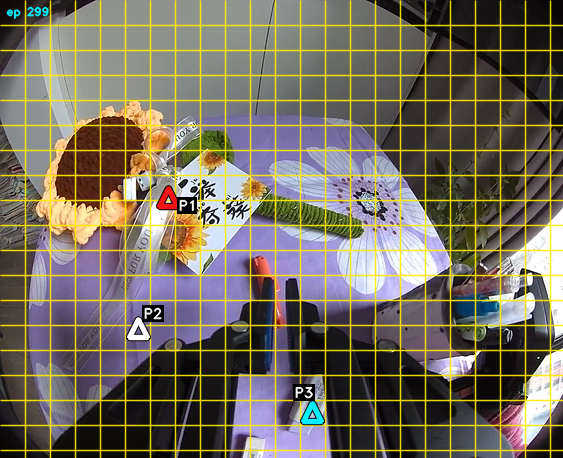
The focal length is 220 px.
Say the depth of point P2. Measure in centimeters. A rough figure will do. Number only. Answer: 15
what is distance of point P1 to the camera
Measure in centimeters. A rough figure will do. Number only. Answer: 16
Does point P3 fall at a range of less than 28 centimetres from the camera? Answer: yes
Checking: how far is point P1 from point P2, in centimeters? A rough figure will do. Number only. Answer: 12
